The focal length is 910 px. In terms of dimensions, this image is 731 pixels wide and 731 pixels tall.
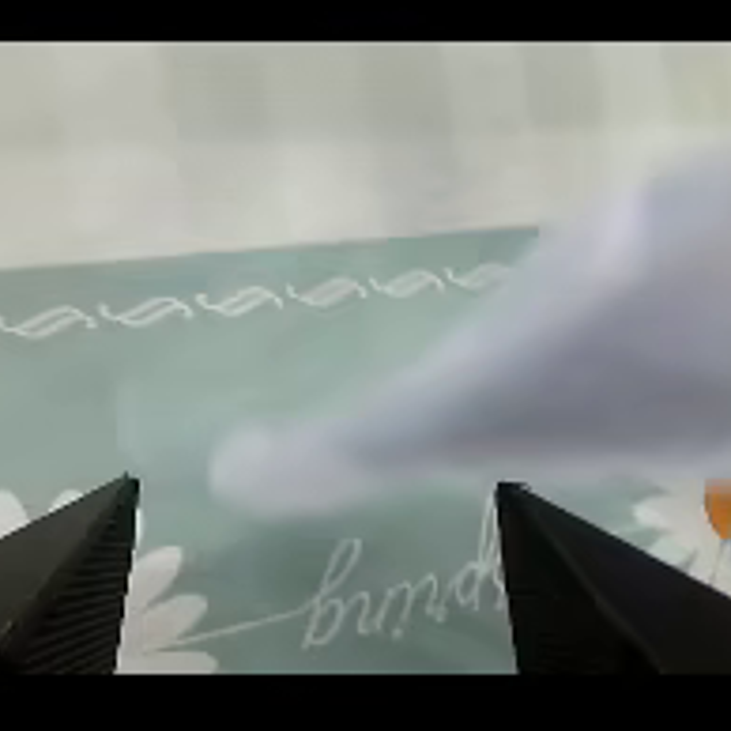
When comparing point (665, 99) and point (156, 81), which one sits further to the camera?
point (665, 99)

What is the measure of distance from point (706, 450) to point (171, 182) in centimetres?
26.6

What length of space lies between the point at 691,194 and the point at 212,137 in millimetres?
227

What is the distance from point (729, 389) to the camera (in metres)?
0.427

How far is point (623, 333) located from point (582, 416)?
4.3cm

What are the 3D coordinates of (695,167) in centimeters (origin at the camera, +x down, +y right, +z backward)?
(-9.2, 15.2, -42.6)

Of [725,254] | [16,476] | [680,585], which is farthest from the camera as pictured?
[725,254]

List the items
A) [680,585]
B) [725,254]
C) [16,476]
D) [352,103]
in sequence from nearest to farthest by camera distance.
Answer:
[680,585] < [16,476] < [352,103] < [725,254]

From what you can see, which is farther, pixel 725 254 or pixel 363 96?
pixel 725 254

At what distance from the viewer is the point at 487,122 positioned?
1.239 feet

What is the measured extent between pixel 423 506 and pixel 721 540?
0.156 meters

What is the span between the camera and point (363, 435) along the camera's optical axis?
1.129 feet

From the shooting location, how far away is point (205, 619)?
12.32 inches

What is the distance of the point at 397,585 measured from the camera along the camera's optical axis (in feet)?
1.134

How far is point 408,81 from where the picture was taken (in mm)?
363

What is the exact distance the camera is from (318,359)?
0.338 meters

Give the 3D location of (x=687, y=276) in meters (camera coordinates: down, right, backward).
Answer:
(-0.040, 0.147, -0.420)

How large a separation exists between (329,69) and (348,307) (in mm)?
92

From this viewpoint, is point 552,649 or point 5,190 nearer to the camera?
point 552,649

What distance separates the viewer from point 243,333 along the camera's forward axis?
1.070 ft

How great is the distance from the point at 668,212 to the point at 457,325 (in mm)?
125

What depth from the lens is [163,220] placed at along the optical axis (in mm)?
316

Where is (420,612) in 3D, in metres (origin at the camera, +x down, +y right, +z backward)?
(0.095, 0.021, -0.349)
